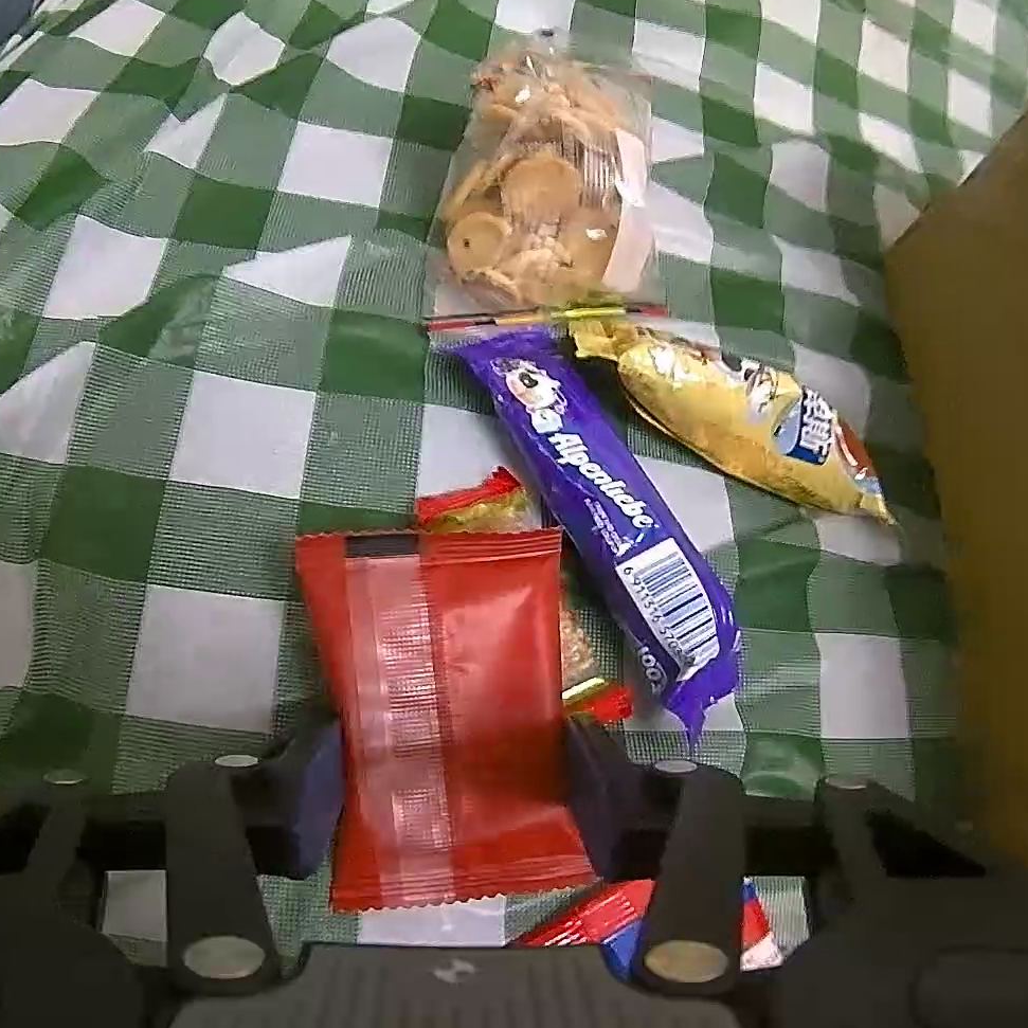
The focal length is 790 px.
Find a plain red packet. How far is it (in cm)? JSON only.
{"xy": [451, 710], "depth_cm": 14.9}
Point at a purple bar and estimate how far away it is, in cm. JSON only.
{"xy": [610, 520], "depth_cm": 18.8}
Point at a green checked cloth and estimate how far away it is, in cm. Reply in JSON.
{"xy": [59, 467], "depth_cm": 17.4}
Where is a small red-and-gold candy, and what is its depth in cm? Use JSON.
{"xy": [483, 509], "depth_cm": 19.1}
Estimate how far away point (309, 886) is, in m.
0.15
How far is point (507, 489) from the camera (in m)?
0.20
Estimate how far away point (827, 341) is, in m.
0.26
